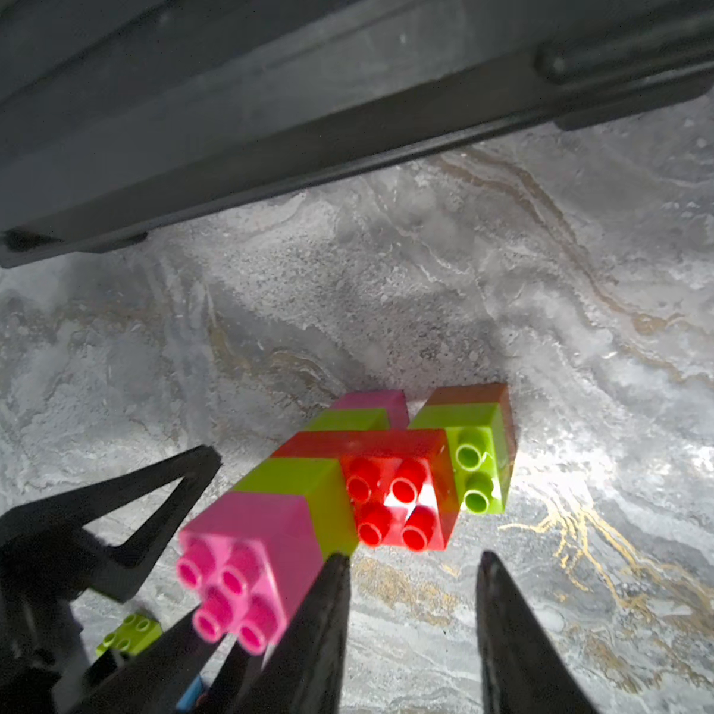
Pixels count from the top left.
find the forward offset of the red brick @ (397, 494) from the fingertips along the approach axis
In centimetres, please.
roughly 3.0 centimetres

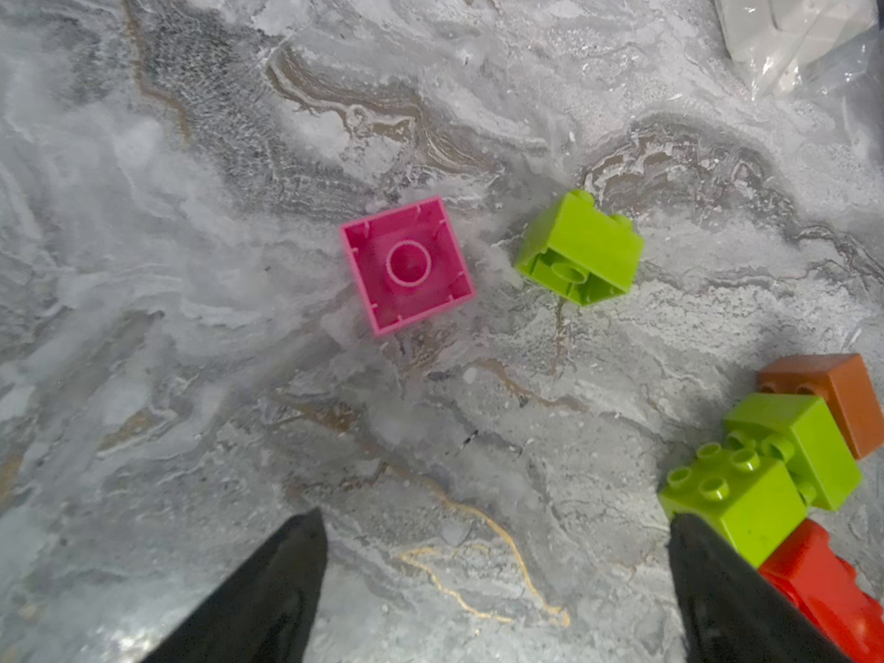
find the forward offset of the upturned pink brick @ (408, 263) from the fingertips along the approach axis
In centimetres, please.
roughly 6.7 centimetres

